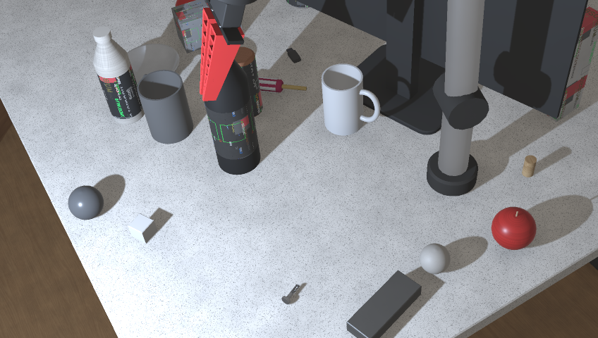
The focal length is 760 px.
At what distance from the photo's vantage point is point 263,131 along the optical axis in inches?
54.73

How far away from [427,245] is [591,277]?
107.2 centimetres

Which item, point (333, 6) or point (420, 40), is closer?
point (420, 40)

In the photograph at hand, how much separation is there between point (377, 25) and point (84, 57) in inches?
24.35

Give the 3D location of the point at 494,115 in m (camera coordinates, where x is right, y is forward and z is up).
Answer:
(0.354, 1.372, 0.096)

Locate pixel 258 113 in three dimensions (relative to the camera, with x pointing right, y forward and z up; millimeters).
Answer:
(-75, 1411, 104)

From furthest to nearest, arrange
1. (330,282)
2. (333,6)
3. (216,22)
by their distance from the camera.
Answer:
(333,6) → (330,282) → (216,22)

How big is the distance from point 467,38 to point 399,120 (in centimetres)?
35.9

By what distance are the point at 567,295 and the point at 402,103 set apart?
913mm

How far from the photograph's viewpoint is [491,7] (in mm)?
1172

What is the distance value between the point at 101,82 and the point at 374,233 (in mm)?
560

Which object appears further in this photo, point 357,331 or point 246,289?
point 246,289

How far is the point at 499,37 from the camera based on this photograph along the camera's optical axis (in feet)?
3.936

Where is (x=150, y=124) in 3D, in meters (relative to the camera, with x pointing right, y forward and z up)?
(-0.267, 1.366, 0.079)

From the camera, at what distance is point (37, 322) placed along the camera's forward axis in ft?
6.776

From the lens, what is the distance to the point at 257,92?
137.7 cm

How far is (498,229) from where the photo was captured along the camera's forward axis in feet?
3.771

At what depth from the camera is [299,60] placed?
150.9 cm

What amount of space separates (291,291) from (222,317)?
11.1 centimetres

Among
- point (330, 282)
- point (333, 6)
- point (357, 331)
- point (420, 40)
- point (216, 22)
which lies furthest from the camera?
point (333, 6)

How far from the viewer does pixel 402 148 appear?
1.335 meters

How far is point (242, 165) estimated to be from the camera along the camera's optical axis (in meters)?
1.307

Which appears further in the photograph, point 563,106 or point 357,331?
point 563,106
